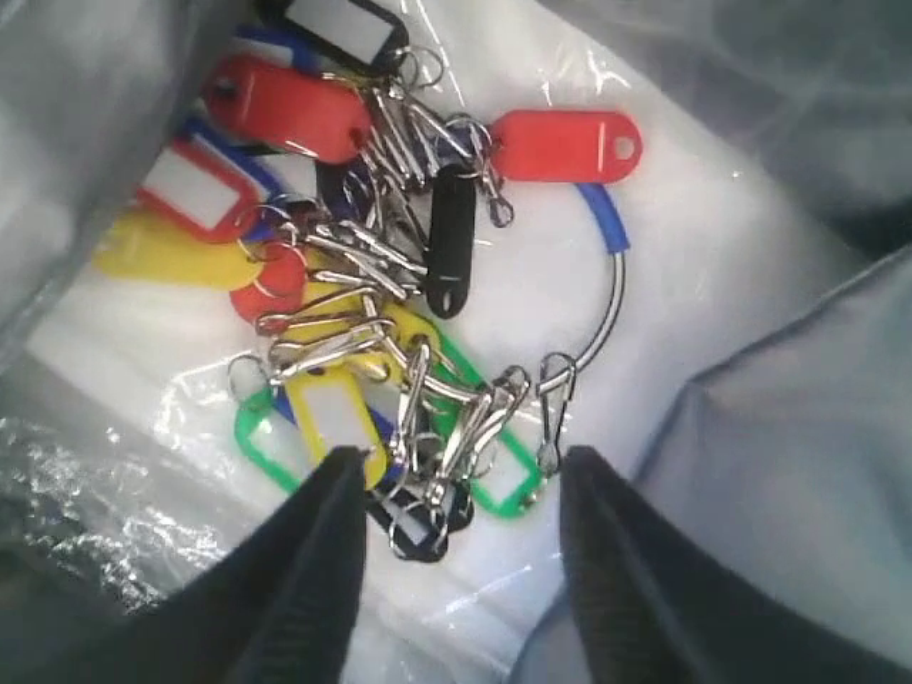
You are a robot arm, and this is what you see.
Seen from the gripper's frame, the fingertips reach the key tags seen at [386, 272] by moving 2.3 centimeters to the left, 0.6 centimeters up and 10.7 centimeters forward.
